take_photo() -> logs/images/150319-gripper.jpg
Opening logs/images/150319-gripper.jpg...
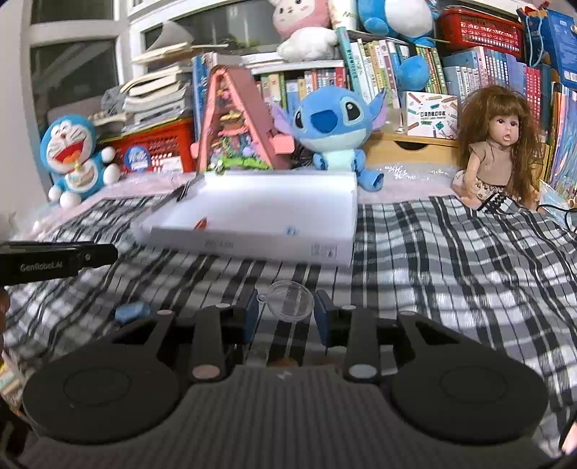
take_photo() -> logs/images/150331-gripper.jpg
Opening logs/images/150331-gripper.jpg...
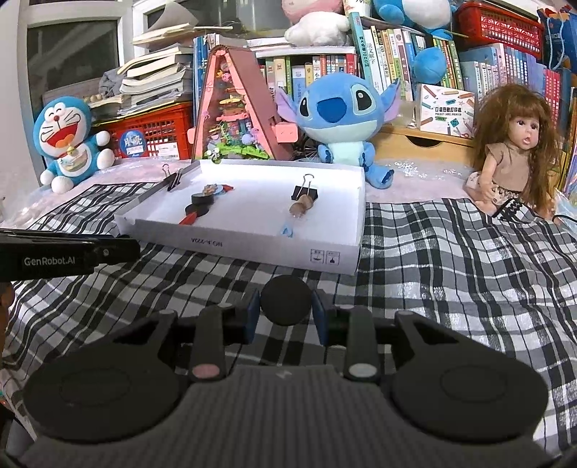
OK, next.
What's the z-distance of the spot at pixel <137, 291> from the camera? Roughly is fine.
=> approximately 0.23 meters
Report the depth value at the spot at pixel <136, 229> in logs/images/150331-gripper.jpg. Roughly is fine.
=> approximately 0.29 meters
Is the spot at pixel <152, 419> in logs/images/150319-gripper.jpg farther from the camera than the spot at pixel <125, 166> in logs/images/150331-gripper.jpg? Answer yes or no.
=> no
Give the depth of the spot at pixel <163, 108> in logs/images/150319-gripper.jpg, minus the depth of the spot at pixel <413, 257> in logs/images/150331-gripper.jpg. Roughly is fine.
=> 0.30 meters
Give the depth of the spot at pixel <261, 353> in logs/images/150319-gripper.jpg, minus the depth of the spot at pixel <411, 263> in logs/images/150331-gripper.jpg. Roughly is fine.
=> -0.04 meters
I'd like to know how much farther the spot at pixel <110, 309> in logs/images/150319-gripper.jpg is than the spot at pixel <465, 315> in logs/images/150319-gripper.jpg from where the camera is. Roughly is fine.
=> approximately 0.04 meters
